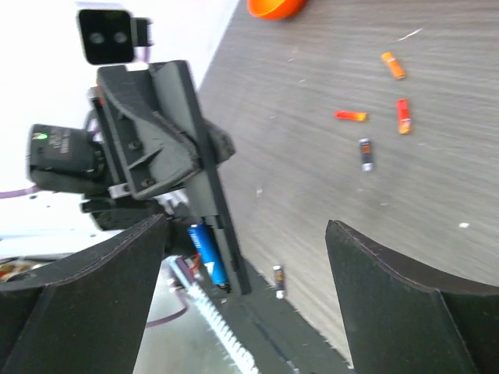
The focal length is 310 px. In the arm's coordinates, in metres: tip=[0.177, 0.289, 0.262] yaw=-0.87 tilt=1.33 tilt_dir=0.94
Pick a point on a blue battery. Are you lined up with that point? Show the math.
Blue battery: pixel (198, 231)
Going straight down, the gripper lands at: (414, 264)
Error right in the picture ≈ -0.054 m
Error up in the picture ≈ 0.006 m
Picture right, in the arm's axes = (cos(yaw), sin(yaw)) = (cos(-0.87), sin(-0.87)) = (0.645, -0.764)
Picture up, in the arm's axes = (-sin(yaw), cos(yaw)) = (0.764, 0.645)
Move = error right × picture right + error up × picture up = -0.054 × (0.645, -0.764) + 0.006 × (0.764, 0.645) = (-0.030, 0.045) m
Target = tip + move = (0.177, 0.289) + (-0.030, 0.045) = (0.147, 0.334) m
Length of the move = √((-0.030)² + 0.045²) = 0.054 m
Lined up (within 0.02 m)? 0.054 ≥ 0.02, so no
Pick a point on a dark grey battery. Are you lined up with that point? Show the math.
Dark grey battery: pixel (366, 149)
Going straight down, the gripper lands at: (414, 264)
Error right in the picture ≈ -0.026 m
Error up in the picture ≈ 0.137 m
Picture right, in the arm's axes = (cos(yaw), sin(yaw)) = (cos(-0.87), sin(-0.87)) = (0.645, -0.764)
Picture up, in the arm's axes = (-sin(yaw), cos(yaw)) = (0.764, 0.645)
Move = error right × picture right + error up × picture up = -0.026 × (0.645, -0.764) + 0.137 × (0.764, 0.645) = (0.088, 0.108) m
Target = tip + move = (0.177, 0.289) + (0.088, 0.108) = (0.265, 0.397) m
Length of the move = √(0.088² + 0.108²) = 0.139 m
Lined up (within 0.02 m)? 0.139 ≥ 0.02, so no
